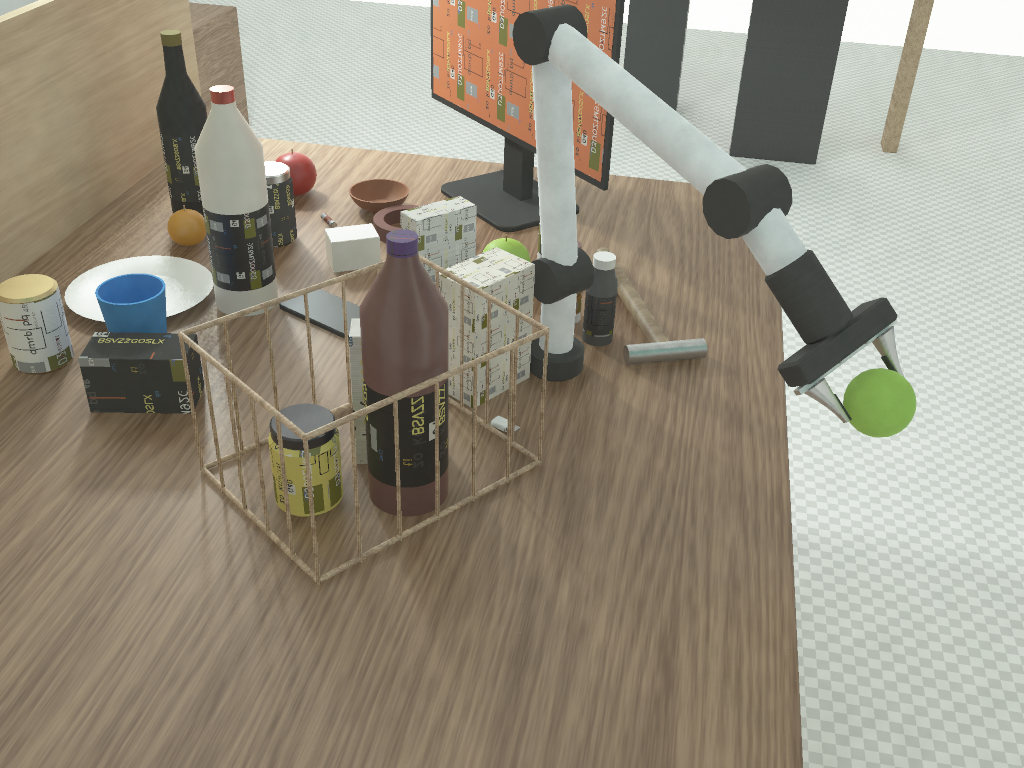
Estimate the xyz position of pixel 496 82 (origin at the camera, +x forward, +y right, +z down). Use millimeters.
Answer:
(1754, -26, -509)

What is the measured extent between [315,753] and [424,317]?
1.323 ft

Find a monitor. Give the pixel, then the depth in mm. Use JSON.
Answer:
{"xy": [505, 99], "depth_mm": 1747}

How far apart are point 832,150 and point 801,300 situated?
337.3 cm

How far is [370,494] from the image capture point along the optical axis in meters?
1.141

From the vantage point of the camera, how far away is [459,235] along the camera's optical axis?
1.376 m

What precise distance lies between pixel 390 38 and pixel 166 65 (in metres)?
3.828

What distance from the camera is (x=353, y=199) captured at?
69.20 inches

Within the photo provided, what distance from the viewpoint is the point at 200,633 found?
97.4cm

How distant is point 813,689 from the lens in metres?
1.828

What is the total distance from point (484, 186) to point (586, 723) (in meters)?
1.168

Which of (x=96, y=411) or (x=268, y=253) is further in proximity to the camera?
(x=268, y=253)

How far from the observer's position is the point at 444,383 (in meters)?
1.062

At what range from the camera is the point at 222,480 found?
1136mm

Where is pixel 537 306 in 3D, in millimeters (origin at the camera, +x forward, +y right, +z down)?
(1523, 37, -114)

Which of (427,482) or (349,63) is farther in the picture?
(349,63)

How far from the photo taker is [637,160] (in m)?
3.929

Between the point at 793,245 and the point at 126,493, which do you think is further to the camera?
the point at 126,493
